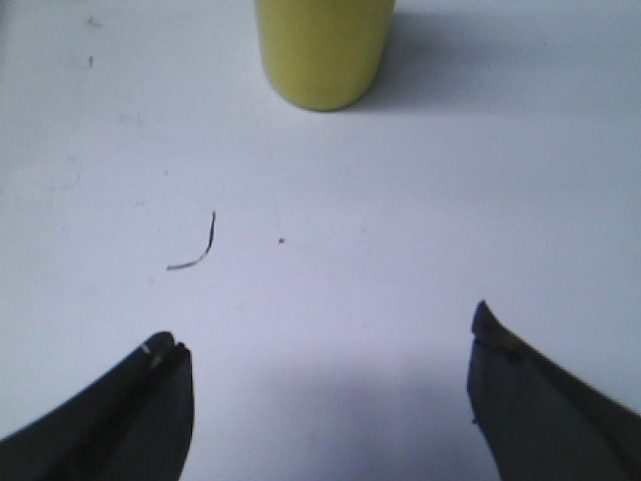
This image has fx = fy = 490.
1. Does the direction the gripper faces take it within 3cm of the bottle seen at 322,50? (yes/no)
No
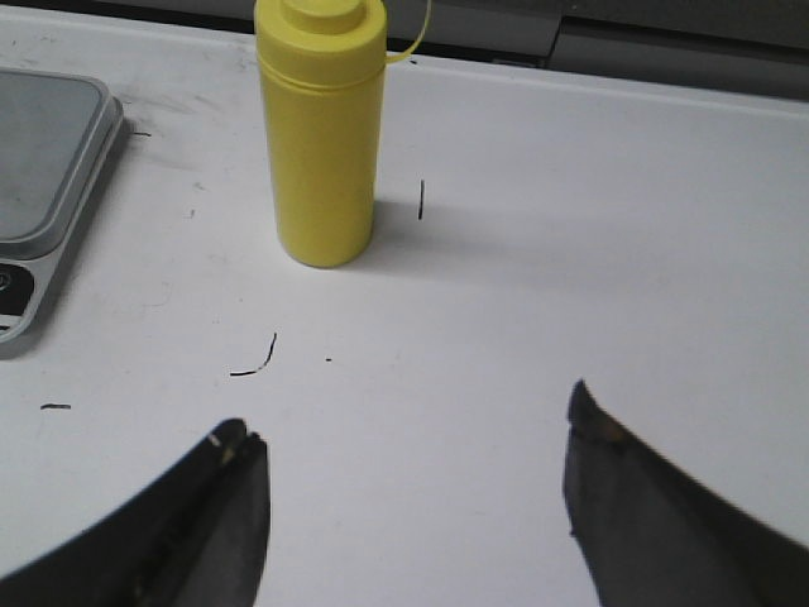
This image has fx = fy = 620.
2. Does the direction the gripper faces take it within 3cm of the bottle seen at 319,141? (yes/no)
No
